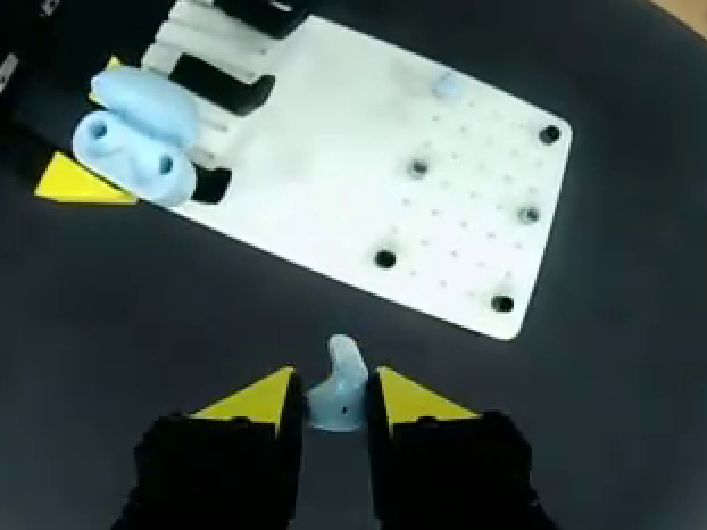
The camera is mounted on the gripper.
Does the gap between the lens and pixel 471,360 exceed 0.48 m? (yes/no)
No
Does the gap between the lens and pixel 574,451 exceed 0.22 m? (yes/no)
Yes
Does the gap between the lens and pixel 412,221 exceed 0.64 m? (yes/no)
No
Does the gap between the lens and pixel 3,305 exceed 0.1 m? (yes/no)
Yes
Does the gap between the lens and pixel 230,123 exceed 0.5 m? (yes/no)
No
